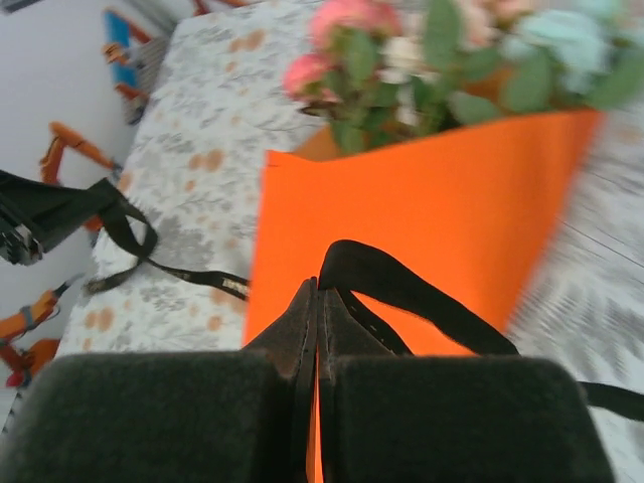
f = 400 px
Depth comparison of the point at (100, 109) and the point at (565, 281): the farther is the point at (100, 109).
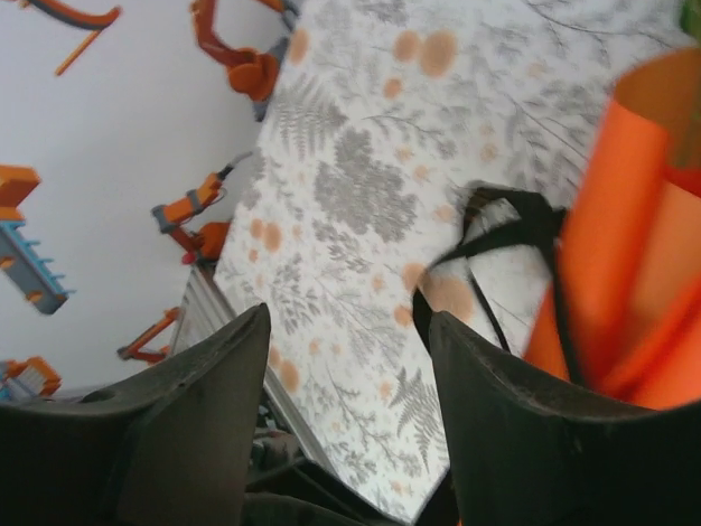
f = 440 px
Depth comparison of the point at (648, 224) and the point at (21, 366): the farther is the point at (21, 366).
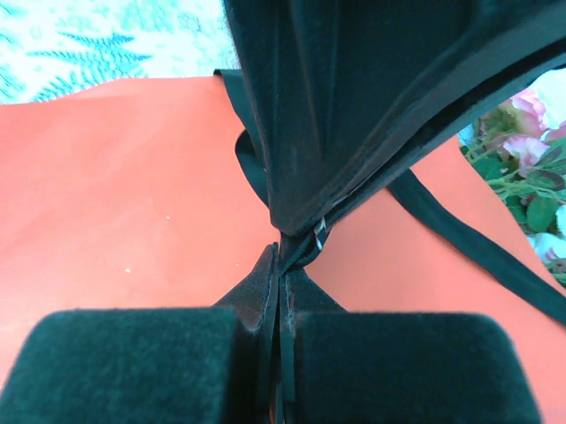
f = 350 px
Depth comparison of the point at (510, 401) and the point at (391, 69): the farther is the point at (391, 69).
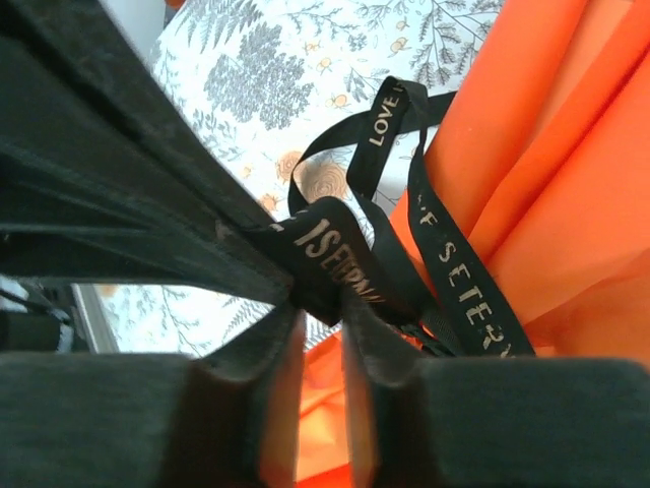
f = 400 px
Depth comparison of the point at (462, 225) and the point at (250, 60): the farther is the point at (250, 60).
